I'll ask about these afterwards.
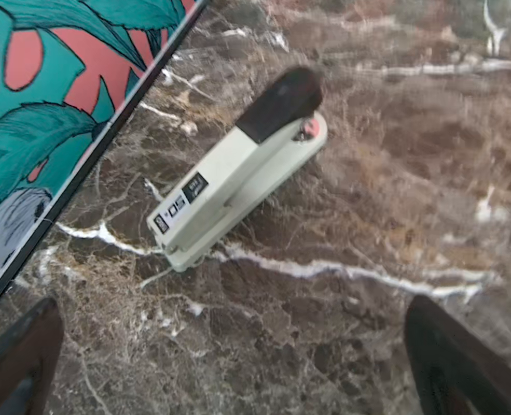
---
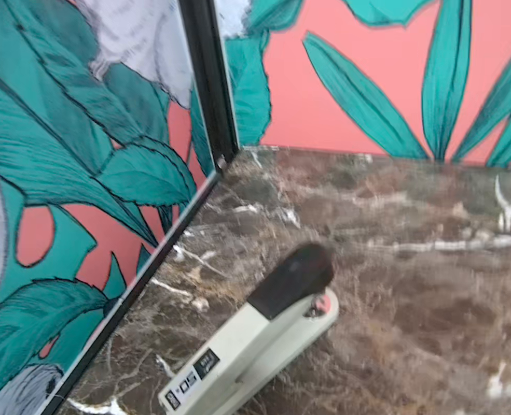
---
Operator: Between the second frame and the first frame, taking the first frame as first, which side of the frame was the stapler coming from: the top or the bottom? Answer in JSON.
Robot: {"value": "the top"}
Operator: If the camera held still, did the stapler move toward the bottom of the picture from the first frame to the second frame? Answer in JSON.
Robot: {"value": "yes"}
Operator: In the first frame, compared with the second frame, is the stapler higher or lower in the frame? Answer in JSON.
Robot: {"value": "higher"}
